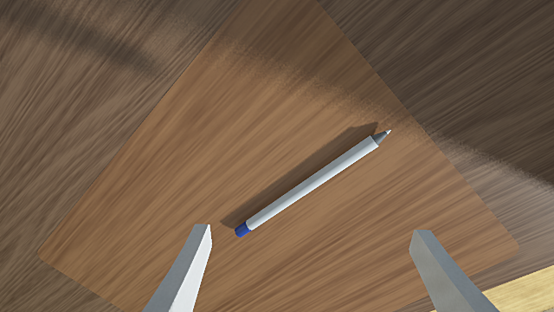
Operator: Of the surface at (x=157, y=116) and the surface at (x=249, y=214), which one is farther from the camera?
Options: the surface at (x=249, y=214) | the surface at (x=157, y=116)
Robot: the surface at (x=249, y=214)
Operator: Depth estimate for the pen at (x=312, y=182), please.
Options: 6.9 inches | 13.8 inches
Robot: 6.9 inches
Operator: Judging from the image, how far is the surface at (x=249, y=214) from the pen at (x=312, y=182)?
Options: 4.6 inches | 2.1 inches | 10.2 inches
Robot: 2.1 inches
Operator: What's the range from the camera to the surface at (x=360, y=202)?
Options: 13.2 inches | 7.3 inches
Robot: 7.3 inches
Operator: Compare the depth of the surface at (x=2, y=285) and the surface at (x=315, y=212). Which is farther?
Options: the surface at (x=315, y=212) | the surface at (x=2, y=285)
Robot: the surface at (x=2, y=285)
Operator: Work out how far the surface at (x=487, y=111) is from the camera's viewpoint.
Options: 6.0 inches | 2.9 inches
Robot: 6.0 inches
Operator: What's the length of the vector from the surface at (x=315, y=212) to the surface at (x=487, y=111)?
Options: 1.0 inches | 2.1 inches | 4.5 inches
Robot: 4.5 inches
